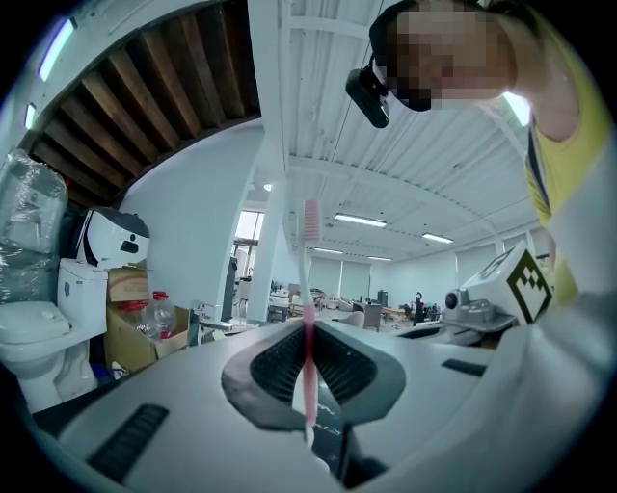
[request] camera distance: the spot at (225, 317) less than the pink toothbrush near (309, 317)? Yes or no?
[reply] no
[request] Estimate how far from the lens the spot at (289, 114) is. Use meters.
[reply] Close to 1.253 m.
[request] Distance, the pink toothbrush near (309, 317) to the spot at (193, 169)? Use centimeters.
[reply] Somewhere around 180.6 cm.
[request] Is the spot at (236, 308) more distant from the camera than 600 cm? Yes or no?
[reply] no
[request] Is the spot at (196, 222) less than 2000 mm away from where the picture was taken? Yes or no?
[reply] yes
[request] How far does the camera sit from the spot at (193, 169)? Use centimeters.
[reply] Somewhere near 116.9 cm.
